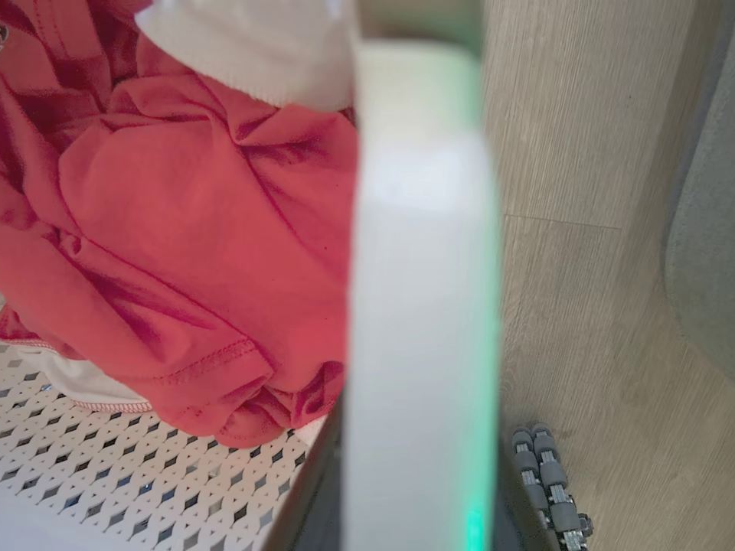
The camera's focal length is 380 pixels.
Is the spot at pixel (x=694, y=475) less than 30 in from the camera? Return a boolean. true
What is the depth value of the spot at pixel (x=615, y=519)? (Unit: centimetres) The depth is 46.4 cm.
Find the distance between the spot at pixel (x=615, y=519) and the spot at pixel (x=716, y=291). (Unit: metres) Around 0.424 m.
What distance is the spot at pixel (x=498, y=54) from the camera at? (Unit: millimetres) About 348 mm from the camera.
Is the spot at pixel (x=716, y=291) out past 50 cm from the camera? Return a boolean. false
